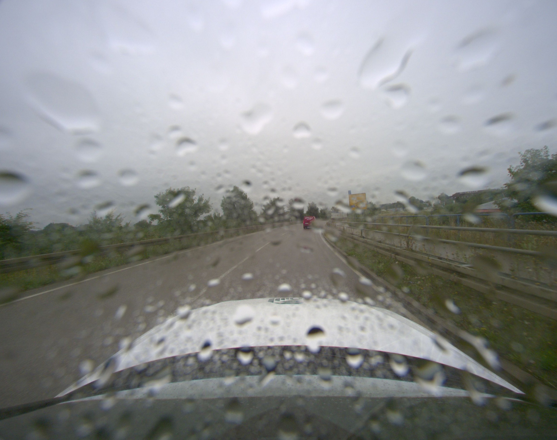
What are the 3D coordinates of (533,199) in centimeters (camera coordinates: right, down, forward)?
(1275, -97, 1059)

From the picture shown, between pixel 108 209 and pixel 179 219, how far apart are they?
4.46m

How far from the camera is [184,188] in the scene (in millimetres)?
18954

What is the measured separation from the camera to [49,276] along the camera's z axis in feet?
19.2

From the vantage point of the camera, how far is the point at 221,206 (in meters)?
33.0

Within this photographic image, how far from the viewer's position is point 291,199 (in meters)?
68.4

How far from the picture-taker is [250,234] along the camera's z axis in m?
21.1

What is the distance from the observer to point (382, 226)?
53.9 ft

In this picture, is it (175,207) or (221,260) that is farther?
(175,207)

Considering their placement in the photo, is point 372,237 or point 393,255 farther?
point 372,237

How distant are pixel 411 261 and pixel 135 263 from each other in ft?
29.8

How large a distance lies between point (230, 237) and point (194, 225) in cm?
349

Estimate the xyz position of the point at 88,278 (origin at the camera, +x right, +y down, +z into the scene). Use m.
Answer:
(-5.23, 1.59, 5.63)

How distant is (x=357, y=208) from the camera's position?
157 ft

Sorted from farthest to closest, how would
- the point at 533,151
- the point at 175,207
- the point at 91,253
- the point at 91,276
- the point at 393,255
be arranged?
the point at 175,207 → the point at 533,151 → the point at 91,253 → the point at 91,276 → the point at 393,255

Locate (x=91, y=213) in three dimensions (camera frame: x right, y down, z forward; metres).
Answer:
(-12.70, -0.37, 13.86)

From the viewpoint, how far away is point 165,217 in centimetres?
1844

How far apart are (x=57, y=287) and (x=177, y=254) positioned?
4613 millimetres

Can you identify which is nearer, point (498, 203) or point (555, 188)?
point (555, 188)

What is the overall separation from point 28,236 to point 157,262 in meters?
7.58

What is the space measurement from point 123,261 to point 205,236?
7.47m

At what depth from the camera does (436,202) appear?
41.8 m

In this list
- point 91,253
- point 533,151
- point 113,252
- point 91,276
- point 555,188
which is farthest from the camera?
point 533,151
